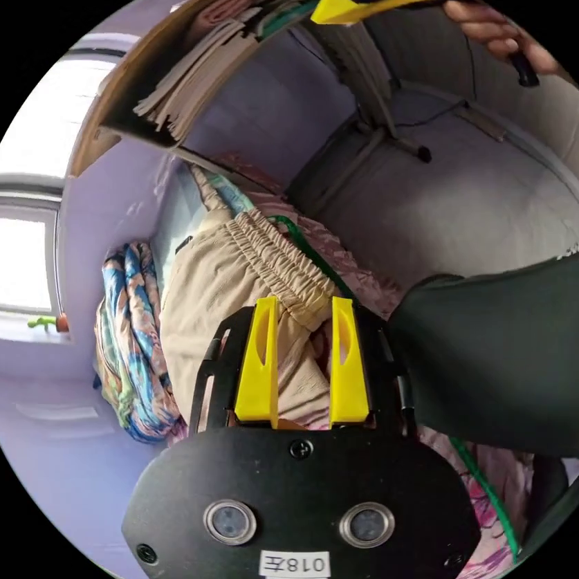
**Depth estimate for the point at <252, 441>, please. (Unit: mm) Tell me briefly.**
Estimated at 47mm.

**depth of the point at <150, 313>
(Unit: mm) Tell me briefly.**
Close to 735mm.

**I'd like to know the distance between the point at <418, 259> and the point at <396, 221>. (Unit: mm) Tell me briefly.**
roughly 262mm

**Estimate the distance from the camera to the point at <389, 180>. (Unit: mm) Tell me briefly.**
Roughly 1013mm.

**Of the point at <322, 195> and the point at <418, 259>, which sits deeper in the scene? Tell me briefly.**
Looks like the point at <322, 195>.

